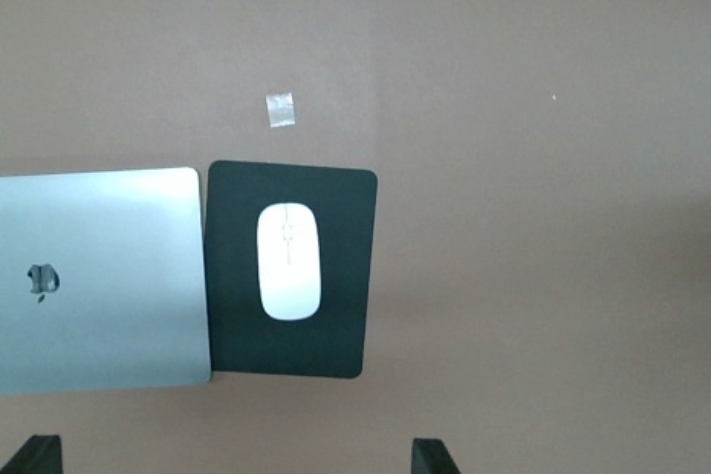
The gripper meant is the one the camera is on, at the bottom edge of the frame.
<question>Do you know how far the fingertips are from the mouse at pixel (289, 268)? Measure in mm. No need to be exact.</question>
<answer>392mm.</answer>
